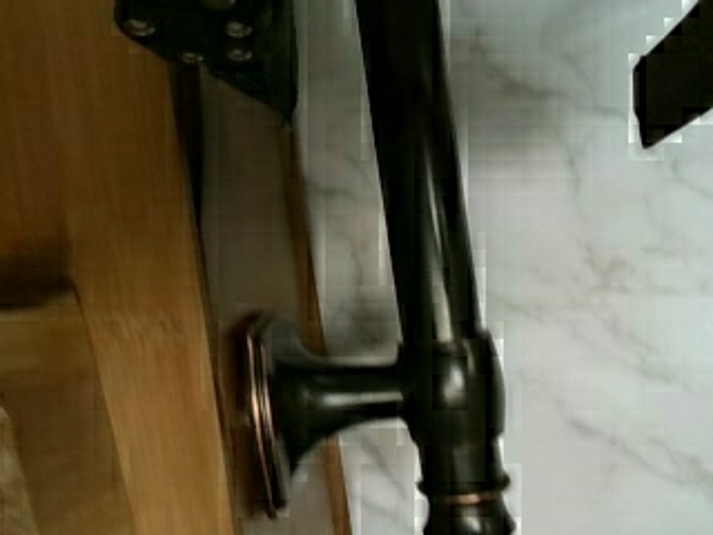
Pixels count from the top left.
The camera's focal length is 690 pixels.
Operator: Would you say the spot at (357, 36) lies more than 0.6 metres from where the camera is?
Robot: no
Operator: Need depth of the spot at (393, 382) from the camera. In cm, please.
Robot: 18.2 centimetres
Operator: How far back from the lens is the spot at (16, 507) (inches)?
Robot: 4.5 inches
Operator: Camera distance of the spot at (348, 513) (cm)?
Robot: 26.5 centimetres
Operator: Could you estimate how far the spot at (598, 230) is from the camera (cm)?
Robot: 25.2 centimetres
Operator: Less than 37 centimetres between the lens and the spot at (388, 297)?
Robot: yes
